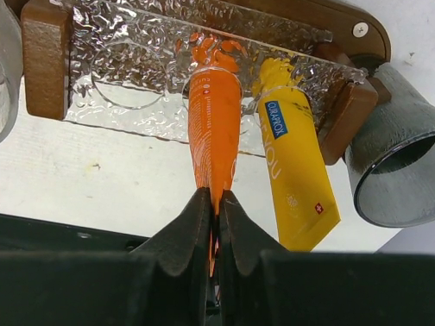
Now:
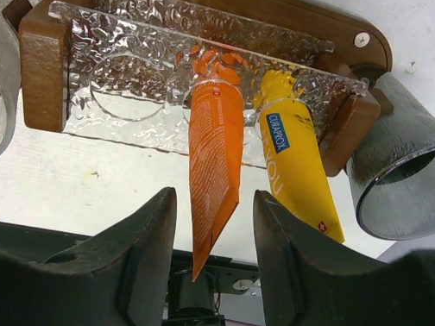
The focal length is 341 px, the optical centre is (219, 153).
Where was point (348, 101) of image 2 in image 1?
[346, 88]
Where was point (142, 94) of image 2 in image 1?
[143, 84]
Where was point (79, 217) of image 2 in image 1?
[81, 209]
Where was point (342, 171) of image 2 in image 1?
[340, 159]
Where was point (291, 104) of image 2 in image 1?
[289, 92]
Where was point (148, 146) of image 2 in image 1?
[149, 134]
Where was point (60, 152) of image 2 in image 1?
[62, 143]
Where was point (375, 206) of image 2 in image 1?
[373, 194]
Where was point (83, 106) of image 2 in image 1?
[84, 94]
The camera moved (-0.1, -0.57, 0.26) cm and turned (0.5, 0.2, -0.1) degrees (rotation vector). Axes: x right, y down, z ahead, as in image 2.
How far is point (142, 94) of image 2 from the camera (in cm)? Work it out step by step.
Same point in image 1: (143, 84)
Lens distortion: small
With the camera's turn undone = (143, 84) rotated by (-0.5, -0.2, 0.1) degrees = (142, 87)
Shift in y = 87 - 94 = -7 px, too small to triangulate
Depth ≈ 18.4 cm
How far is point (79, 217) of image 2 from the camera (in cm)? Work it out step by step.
Same point in image 1: (81, 209)
Lens distortion: small
With the camera's turn undone = (81, 209) rotated by (-0.5, -0.2, 0.1) degrees = (79, 212)
Shift in y = 212 - 217 = -5 px, too small to triangulate
Depth ≈ 38.7 cm
